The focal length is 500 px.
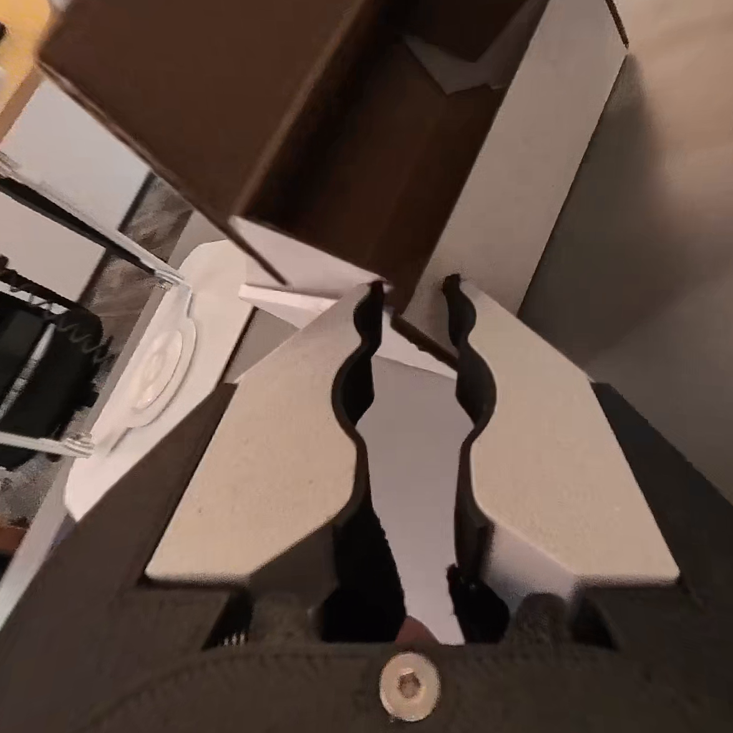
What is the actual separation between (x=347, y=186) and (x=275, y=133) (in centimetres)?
12.4

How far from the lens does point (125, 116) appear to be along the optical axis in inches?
3.29

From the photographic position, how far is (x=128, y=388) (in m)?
0.41

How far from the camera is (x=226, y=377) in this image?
0.32 meters

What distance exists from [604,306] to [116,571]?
0.482ft

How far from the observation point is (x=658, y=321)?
142 mm

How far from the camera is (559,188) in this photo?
0.18 m

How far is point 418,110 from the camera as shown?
8.86 inches

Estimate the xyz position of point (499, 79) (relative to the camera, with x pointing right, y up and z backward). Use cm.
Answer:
(5.9, 12.6, -20.7)

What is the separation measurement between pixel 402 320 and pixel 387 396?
0.257ft

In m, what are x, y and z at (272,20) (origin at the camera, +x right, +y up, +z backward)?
(-0.018, 0.069, -0.098)

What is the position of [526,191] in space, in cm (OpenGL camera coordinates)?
(5.4, 6.0, -16.2)

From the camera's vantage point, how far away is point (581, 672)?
50mm

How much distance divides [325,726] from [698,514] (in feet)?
0.18

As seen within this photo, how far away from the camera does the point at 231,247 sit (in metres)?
0.40

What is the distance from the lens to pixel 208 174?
0.09 meters

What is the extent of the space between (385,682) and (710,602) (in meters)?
0.04
